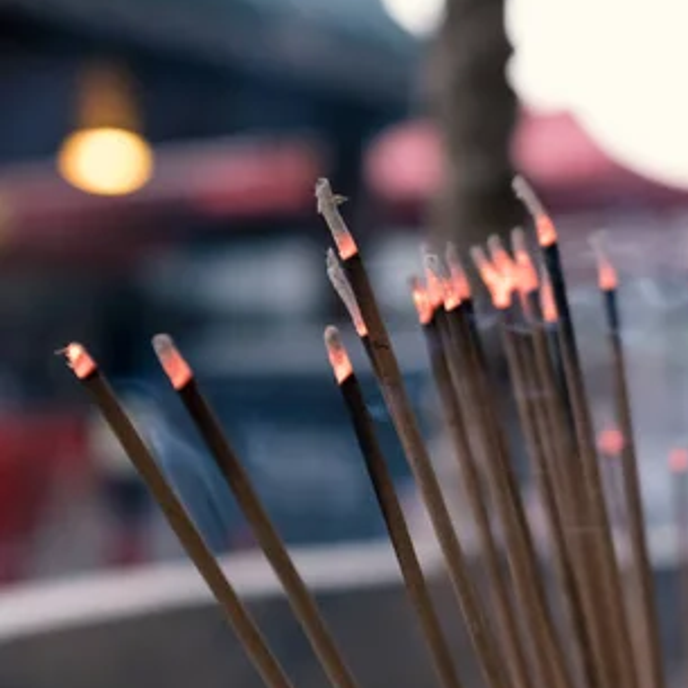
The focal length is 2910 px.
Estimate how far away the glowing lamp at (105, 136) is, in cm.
315.3
